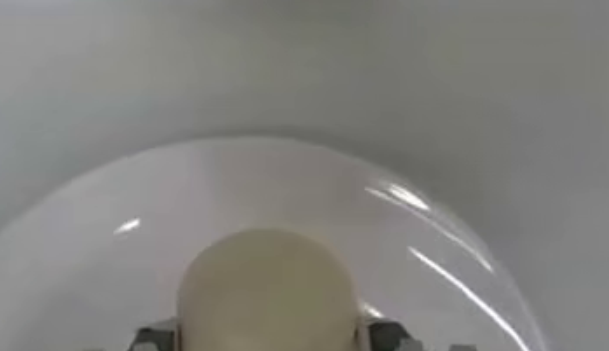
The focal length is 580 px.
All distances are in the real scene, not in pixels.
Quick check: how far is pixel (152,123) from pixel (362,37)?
11.2 centimeters
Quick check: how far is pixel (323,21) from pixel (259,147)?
7.5 centimeters
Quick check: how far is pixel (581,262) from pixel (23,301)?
27.4 centimeters
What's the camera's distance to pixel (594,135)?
31.3 centimeters
